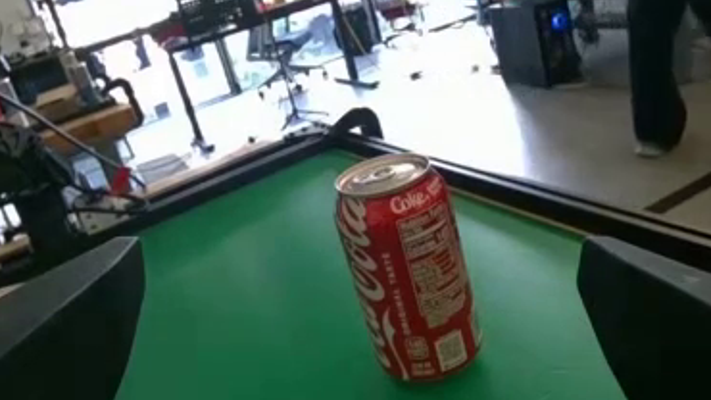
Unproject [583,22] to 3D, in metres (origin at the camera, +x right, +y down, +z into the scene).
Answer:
(1.280, -1.004, 3.523)

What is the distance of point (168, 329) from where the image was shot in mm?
482

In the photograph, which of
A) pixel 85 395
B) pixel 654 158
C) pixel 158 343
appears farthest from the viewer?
pixel 654 158

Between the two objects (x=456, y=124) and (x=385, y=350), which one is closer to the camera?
(x=385, y=350)

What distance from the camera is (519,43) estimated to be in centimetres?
341.1

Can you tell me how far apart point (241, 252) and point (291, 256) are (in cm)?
6.0

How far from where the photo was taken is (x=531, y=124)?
2.939 meters

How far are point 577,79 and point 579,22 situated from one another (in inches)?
16.48

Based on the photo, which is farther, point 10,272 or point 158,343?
point 10,272

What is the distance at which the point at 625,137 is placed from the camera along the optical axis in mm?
2542

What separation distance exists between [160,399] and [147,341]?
0.263 feet

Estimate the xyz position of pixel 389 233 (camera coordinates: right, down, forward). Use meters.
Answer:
(0.016, 0.016, 0.313)

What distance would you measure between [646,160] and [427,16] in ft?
9.073

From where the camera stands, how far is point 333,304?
45.8cm

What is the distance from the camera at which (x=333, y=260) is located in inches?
20.56

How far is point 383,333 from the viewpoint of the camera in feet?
1.140

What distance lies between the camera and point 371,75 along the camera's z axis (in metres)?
4.288

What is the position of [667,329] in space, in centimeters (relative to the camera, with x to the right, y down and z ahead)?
(4.6, 1.9, 9.6)

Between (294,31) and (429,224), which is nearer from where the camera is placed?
(429,224)

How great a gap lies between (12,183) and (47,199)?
40mm

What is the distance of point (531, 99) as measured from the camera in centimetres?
324.5

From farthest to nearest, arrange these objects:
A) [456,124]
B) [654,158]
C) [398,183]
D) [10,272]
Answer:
[456,124] > [654,158] > [10,272] > [398,183]

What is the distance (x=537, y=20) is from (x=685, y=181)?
4.649ft
